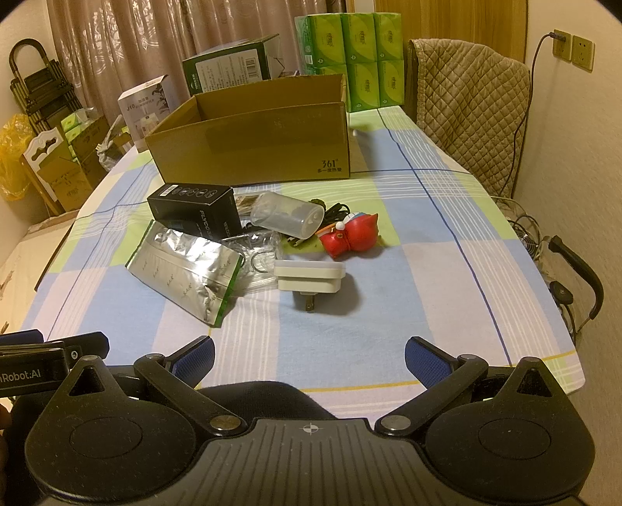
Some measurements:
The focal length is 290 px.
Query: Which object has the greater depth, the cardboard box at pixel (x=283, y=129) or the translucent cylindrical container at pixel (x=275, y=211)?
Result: It's the cardboard box.
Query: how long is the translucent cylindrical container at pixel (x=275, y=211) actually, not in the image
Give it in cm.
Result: Probably 8.4 cm.
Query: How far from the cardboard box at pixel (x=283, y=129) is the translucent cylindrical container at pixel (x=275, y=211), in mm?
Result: Somewhere around 144 mm.
